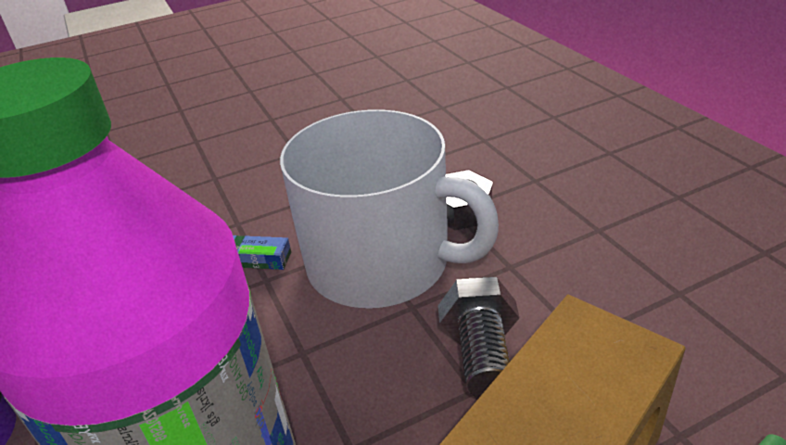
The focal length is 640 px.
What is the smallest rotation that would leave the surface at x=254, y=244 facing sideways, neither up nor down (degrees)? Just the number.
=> 90
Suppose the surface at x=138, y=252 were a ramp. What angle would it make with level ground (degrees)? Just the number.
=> 59
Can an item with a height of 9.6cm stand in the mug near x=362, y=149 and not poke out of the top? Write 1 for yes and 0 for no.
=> 0
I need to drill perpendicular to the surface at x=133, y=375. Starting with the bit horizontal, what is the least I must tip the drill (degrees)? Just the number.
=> 0
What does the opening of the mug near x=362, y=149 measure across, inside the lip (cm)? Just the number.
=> 7.7
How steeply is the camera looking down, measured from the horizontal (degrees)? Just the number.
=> 37
